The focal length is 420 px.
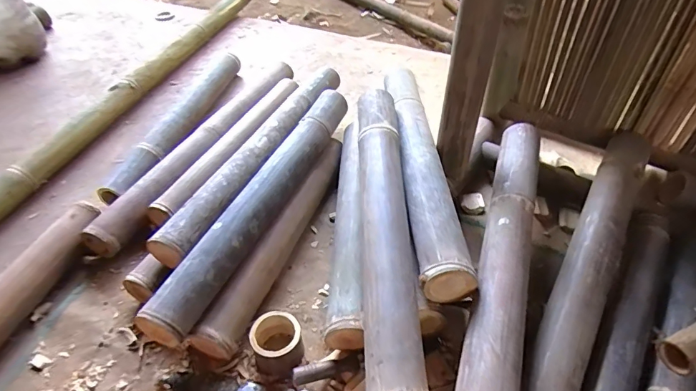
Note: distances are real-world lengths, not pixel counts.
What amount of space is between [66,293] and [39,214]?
254mm

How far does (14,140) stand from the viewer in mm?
1109

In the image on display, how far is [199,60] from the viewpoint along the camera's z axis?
52.82 inches

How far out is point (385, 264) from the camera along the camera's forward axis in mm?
598

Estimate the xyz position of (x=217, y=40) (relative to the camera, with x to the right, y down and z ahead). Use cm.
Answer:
(-44.3, -52.6, 142.4)

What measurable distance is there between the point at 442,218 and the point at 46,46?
146.0cm

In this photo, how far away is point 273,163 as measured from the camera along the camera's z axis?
0.791m

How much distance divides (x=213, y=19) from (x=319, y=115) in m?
0.835

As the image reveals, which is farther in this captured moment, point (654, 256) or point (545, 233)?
point (545, 233)

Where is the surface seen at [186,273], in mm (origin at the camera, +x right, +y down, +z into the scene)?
(-240, 115, 624)

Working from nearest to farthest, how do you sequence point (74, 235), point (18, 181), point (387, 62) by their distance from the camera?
point (74, 235) < point (18, 181) < point (387, 62)

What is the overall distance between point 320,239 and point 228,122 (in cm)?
41.2

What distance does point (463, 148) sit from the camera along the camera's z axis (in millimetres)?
801

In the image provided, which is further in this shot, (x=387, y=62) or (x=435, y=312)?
(x=387, y=62)

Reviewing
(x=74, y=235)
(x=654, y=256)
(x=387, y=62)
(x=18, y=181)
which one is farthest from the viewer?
(x=387, y=62)

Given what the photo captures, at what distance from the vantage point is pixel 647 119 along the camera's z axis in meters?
0.801

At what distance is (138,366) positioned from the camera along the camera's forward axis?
2.159 ft

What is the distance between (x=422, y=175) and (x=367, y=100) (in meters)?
0.216

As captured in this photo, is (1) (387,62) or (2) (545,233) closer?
(2) (545,233)

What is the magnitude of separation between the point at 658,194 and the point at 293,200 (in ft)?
2.286

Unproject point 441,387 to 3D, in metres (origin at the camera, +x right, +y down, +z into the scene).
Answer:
(0.136, 0.280, 0.612)

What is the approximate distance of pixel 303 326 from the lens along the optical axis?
27.28 inches

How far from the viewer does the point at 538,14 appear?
2.623 ft
